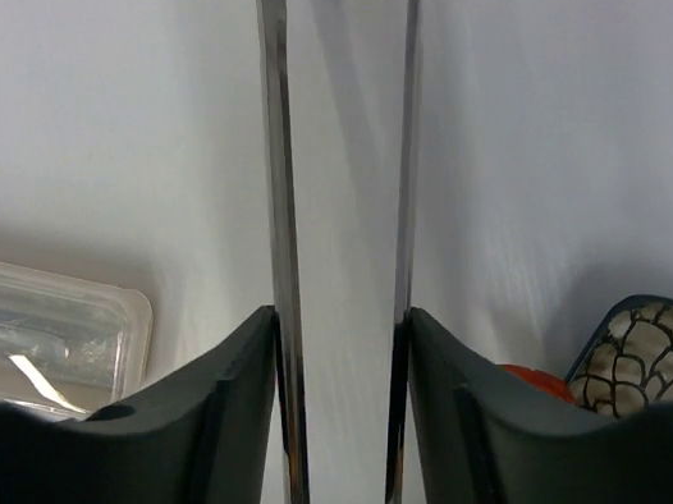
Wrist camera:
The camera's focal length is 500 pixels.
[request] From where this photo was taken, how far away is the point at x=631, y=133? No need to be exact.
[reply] 18cm
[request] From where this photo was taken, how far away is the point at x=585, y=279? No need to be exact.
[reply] 19cm
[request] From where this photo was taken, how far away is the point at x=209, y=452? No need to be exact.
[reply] 8cm
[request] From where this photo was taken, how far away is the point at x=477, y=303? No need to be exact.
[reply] 19cm
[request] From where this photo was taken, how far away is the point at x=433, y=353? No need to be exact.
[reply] 11cm
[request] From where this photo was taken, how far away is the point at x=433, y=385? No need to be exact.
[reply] 11cm
